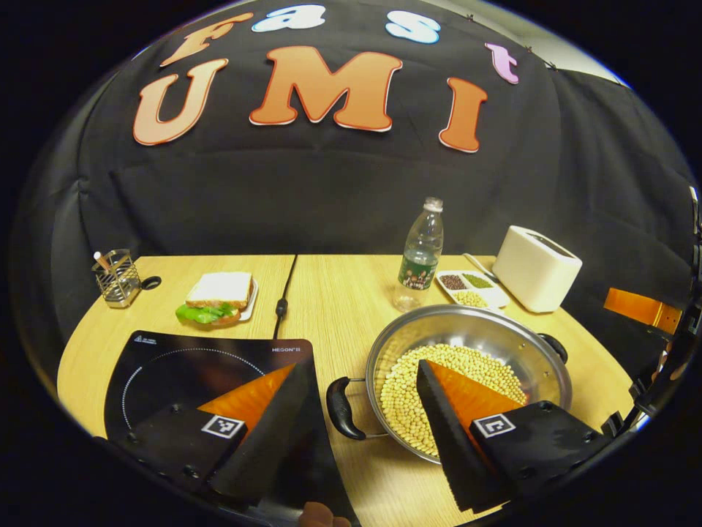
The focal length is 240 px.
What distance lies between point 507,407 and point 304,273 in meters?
0.466

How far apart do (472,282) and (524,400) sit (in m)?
0.347

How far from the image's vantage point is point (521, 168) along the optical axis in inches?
19.05

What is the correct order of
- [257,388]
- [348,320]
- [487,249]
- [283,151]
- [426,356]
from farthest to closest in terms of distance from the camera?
[487,249], [283,151], [348,320], [426,356], [257,388]

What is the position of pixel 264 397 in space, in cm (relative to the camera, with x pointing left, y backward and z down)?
(4.5, -9.6, 7.8)

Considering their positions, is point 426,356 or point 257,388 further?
point 426,356

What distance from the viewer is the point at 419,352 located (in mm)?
296

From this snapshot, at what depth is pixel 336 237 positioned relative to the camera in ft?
2.048

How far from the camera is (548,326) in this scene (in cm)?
34.7

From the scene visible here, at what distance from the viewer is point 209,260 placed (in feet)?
1.713

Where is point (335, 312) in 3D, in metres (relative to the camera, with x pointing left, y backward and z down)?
(0.027, -0.390, 0.094)

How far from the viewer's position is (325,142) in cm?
48.6

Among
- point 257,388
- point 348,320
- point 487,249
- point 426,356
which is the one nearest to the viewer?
point 257,388

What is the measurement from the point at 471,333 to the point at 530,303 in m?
0.231

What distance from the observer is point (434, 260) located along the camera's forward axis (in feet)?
1.201

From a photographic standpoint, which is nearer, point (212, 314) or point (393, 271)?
point (212, 314)

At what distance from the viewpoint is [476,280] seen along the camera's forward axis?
0.506 metres

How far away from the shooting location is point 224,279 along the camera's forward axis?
15.62 inches

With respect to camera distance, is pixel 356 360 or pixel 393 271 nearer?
pixel 356 360

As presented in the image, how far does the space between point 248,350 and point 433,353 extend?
24.6cm

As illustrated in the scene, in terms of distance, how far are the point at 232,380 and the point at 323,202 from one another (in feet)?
1.619

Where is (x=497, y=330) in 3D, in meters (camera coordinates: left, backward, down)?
(-0.220, -0.289, 0.114)

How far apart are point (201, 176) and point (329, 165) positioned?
1.102 ft
